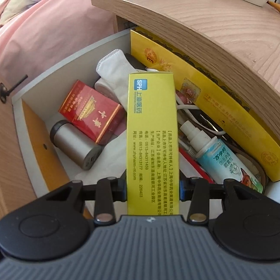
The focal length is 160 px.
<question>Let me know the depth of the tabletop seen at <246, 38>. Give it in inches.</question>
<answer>3.4 in.</answer>
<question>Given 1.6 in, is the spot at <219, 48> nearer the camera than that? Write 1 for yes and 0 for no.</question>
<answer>0</answer>
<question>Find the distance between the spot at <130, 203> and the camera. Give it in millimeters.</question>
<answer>104 mm.</answer>
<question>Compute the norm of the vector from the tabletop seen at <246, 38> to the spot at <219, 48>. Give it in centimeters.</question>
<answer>3.4 cm.</answer>
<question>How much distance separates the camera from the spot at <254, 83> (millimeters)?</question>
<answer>80 mm.</answer>
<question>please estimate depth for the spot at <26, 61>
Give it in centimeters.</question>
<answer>21.5 cm.</answer>
